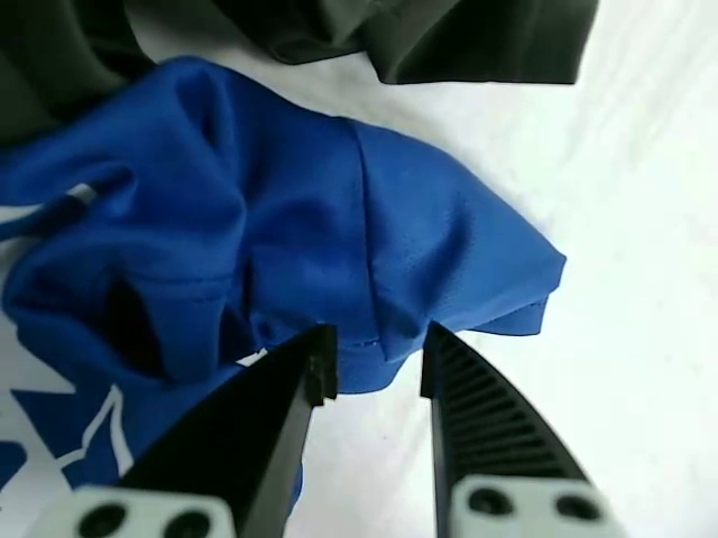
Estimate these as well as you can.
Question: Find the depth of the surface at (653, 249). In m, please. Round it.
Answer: It's about 0.17 m away.

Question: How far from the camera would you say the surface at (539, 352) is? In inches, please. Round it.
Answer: 7 in, roughly.

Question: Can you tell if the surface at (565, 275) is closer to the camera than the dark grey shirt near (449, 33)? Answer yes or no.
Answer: No.

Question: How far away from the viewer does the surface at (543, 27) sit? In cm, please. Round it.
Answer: The surface at (543, 27) sits about 11 cm away.

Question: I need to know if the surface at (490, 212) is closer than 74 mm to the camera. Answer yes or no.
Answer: No.

